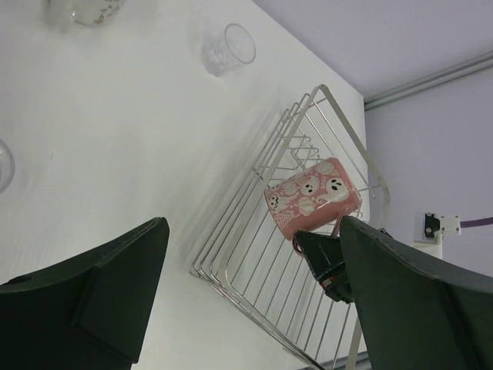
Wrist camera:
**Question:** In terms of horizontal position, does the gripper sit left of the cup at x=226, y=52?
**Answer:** no

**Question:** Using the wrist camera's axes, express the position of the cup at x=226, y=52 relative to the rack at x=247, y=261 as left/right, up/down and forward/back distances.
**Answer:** 31 millimeters to the left, 325 millimeters up, 42 millimeters back

